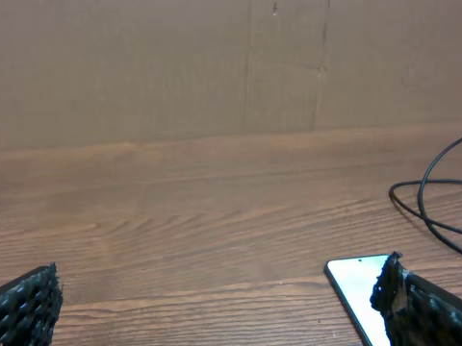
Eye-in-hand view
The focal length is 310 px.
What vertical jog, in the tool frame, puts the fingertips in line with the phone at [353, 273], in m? 0.151 down
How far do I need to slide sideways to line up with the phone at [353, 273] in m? 0.142 right
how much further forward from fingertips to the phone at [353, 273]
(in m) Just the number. 0.161
